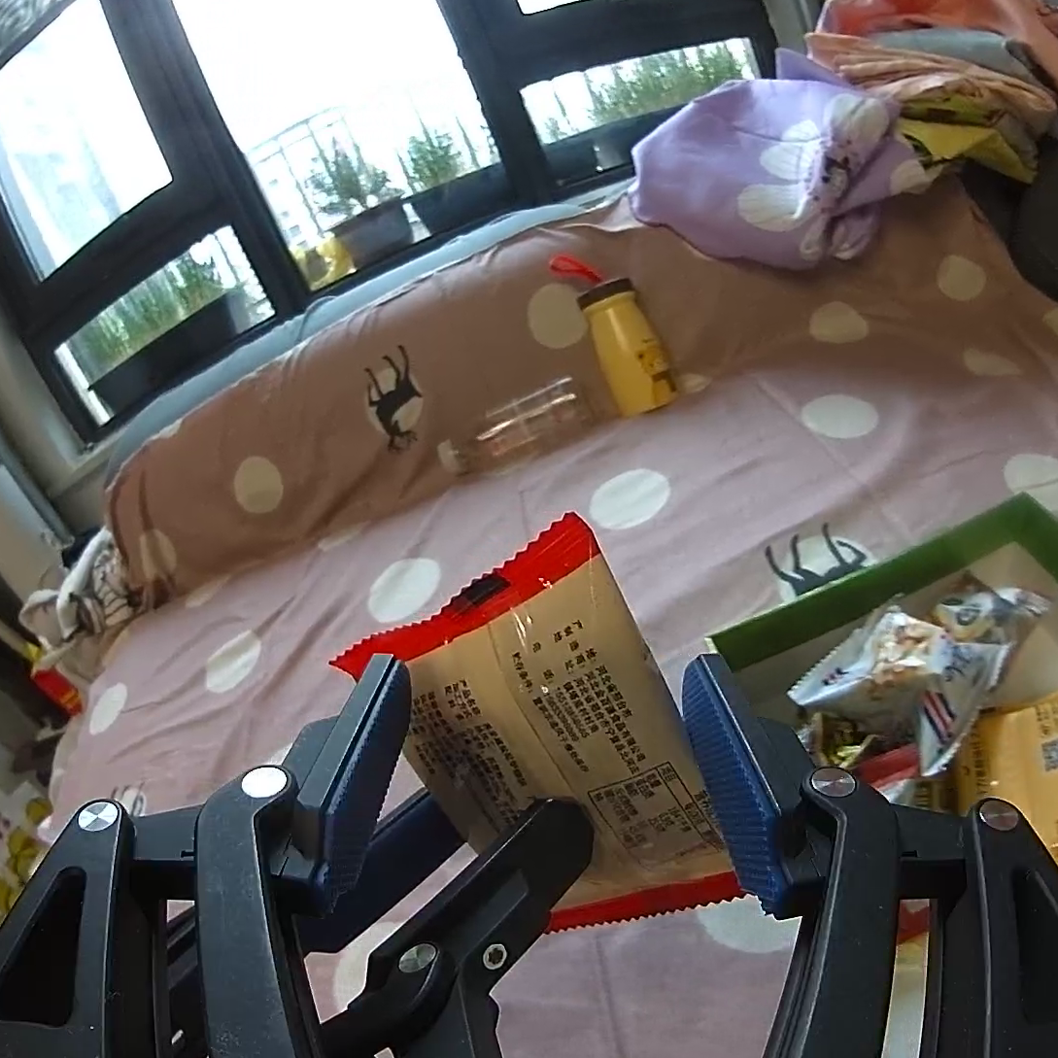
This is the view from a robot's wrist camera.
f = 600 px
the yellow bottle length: 14 cm
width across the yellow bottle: 6 cm
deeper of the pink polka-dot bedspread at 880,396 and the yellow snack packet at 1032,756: The pink polka-dot bedspread
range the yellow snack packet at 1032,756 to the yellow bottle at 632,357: 50 cm
